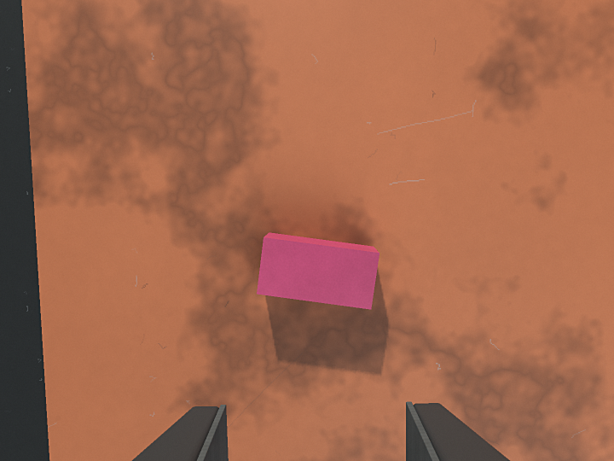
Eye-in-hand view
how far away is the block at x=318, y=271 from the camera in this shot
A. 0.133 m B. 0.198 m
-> B
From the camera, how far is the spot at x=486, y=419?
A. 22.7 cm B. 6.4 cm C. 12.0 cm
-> A
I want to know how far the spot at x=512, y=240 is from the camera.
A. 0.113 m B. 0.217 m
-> B
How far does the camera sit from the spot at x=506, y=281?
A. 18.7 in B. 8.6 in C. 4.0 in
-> B
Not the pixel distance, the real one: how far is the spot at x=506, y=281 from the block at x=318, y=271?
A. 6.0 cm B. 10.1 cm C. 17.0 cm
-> B
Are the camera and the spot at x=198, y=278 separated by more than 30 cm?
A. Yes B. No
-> B
